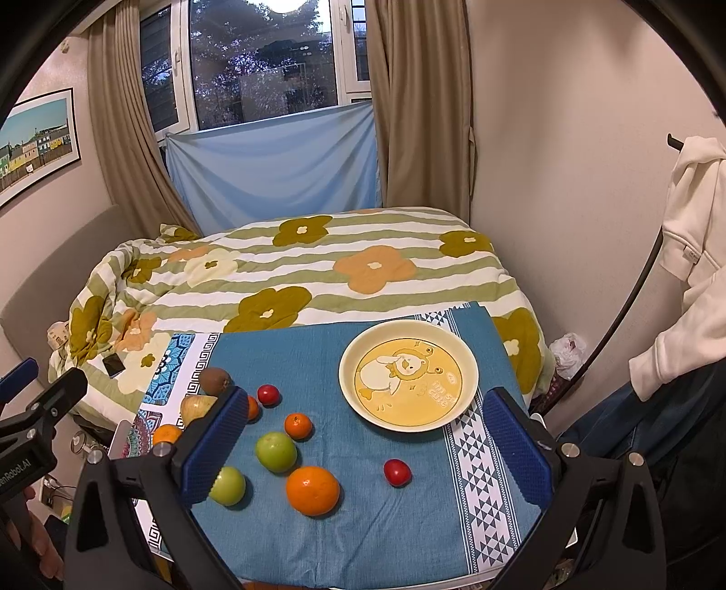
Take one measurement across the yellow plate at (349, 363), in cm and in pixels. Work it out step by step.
Physical span: about 18.8 cm
Edge pixels: (338, 376), (478, 376)
Apparent span = 478 - 338 = 140 px
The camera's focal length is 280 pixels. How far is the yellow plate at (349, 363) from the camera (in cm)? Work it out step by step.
Depth = focal length * physical span / apparent span = 280 * 18.8 / 140 = 37.6 cm
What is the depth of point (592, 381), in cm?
61.4
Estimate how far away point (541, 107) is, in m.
0.602
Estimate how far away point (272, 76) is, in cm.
103.4
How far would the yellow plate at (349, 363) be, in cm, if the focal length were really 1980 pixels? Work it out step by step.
Depth = focal length * physical span / apparent span = 1980 * 18.8 / 140 = 265.9 cm
